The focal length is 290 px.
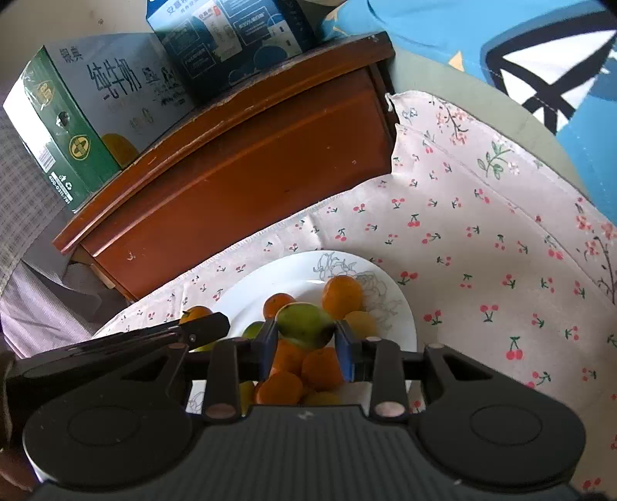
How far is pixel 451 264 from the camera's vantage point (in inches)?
8.52

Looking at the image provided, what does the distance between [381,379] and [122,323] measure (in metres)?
0.43

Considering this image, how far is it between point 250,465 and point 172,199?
321 mm

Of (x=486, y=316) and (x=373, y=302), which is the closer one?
(x=486, y=316)

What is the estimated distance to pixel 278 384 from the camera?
163 mm

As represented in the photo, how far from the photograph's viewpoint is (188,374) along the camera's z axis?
3.21 inches

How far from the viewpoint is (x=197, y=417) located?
2.10 inches

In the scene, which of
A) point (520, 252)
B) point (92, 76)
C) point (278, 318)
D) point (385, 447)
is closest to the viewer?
point (385, 447)

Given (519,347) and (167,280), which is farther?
(167,280)

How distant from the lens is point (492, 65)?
0.11 m

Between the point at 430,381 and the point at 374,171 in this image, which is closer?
the point at 430,381

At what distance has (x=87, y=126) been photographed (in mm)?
216

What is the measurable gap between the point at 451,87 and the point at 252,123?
0.19m

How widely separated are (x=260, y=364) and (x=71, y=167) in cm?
32.7

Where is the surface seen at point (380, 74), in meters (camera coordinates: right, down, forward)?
(0.084, -0.204, 0.262)

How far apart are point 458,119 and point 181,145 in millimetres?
256

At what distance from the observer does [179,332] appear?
0.13m

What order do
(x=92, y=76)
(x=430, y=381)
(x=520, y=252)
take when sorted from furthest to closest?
(x=92, y=76)
(x=520, y=252)
(x=430, y=381)

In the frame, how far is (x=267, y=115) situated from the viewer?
267 millimetres

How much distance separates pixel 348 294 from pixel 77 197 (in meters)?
0.33

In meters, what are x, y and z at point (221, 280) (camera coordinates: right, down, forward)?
(-0.100, 0.025, 0.333)

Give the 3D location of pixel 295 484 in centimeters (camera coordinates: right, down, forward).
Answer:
(-0.2, 3.7, 3.6)

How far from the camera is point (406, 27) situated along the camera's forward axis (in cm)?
17.0
